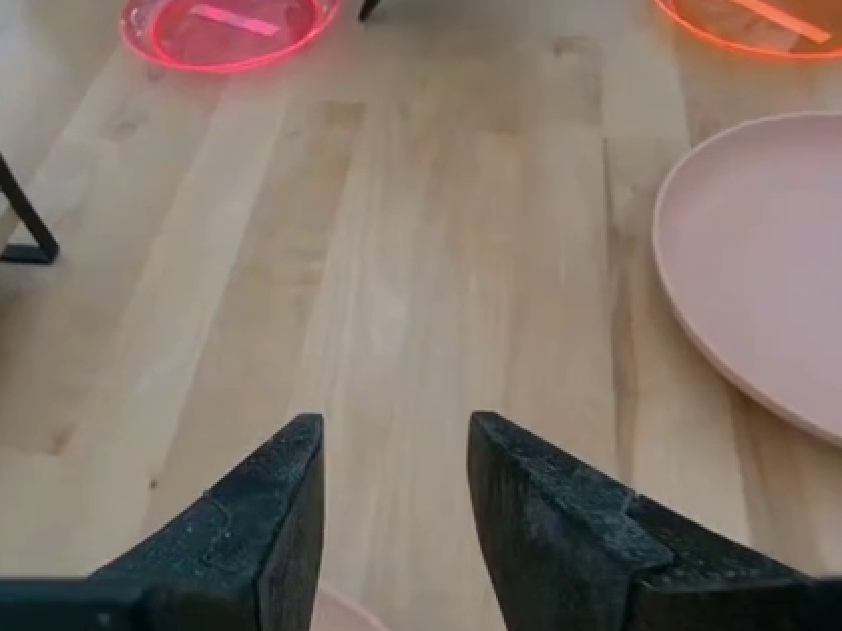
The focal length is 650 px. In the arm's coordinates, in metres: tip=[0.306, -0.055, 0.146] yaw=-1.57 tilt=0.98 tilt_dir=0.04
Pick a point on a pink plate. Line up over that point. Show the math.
Pink plate: pixel (816, 207)
Spot straight below the gripper: (394, 625)
Offset right in the picture ≈ 0.216 m
Offset up in the picture ≈ 0.191 m
Picture right, in the arm's axes = (cos(yaw), sin(yaw)) = (cos(-1.57), sin(-1.57)) = (0.001, -1.000)
Picture up, in the arm's axes = (-sin(yaw), cos(yaw)) = (1.000, 0.001)
Move = offset right · picture right + offset up · picture up = 0.216 · (0.001, -1.000) + 0.191 · (1.000, 0.001) = (0.191, -0.216) m
Goal = tip + move = (0.306, -0.055) + (0.191, -0.216) = (0.497, -0.271) m
Length of the move = √(0.191² + (-0.216)²) = 0.288 m
Lined up before moving (within 0.02 m)? 0.288 ≥ 0.02, so no
